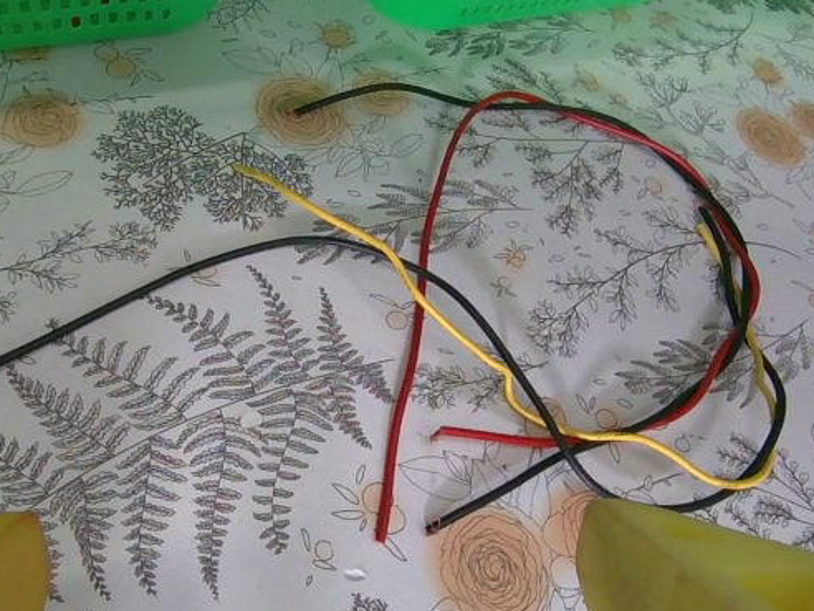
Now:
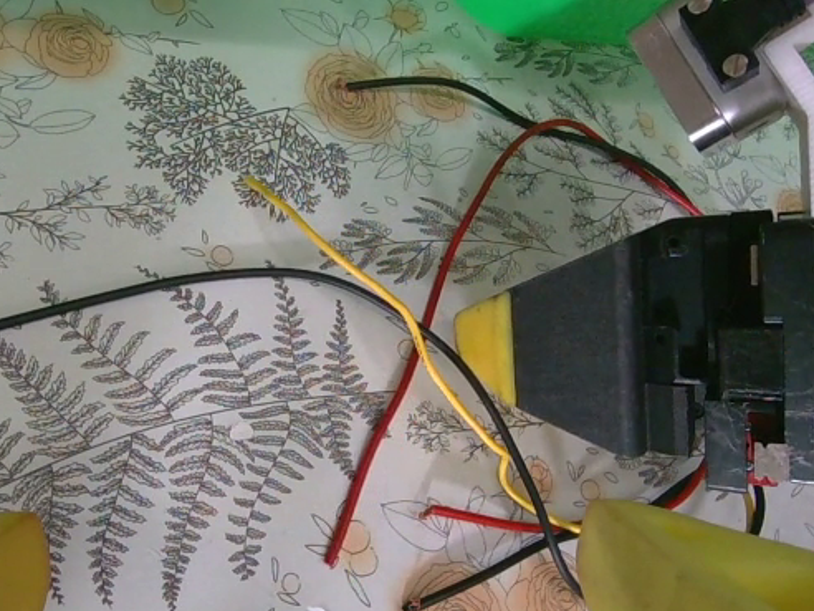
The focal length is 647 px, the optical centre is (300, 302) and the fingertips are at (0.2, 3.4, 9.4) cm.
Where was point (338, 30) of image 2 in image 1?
[277, 59]
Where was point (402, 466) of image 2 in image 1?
[412, 425]
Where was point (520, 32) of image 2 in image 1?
[445, 24]
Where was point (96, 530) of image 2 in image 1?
[131, 528]
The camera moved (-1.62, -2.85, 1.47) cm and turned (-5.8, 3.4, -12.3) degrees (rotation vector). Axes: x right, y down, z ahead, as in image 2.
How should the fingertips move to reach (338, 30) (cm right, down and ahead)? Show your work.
Match in image 1: (277, 59)
Lens distortion: small
Without the rotation = (277, 59) rotated by (5.8, -3.4, 12.3) degrees = (299, -22)
Parallax in y = -22 - 30 = -52 px
Pixels from centre = -22 - 302 = -324 px
Depth = (focal length * move down - pixels from centre * move ahead) / parallax = (647 * (-2.85) - (-324) * 1.47) / (-52) = (-1843.95 - (-476.28)) / (-52) = -1367.67 / (-52) = 26.3 cm
Right of the camera = (x - centre x) * depth / focal length = (338 - 300) * 26.3 / 647 = 1.5 cm
Down from the camera = (y - centre y) * depth / focal length = (30 - 302) * 26.3 / 647 = -11.1 cm
Offset = (right, down, depth) - fingertips = (1.5, -11.1, 26.3) - (0.2, 3.4, 9.4) = (1.3, -14.5, 16.9) cm
Would closing now pinch that exact spot? no
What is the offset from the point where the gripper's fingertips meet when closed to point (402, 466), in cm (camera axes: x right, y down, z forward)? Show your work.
Match in image 1: (412, 425)
Lens distortion: small
Without the rotation = (412, 425) rotated by (5.8, -3.4, 12.3) degrees = (351, 374)
Parallax in y = 374 - 466 = -92 px
Pixels from centre = 374 - 302 = 72 px
Depth = (focal length * move down - pixels from centre * move ahead) / parallax = (647 * (-2.85) - 72 * 1.47) / (-92) = (-1843.95 - 105.84) / (-92) = -1949.79 / (-92) = 21.2 cm
Right of the camera = (x - centre x) * depth / focal length = (402 - 300) * 21.2 / 647 = 3.3 cm
Down from the camera = (y - centre y) * depth / focal length = (466 - 302) * 21.2 / 647 = 5.4 cm
Offset = (right, down, depth) - fingertips = (3.3, 5.4, 21.2) - (0.2, 3.4, 9.4) = (3.1, 2.0, 11.8) cm
Would closing now pinch that exact spot? no
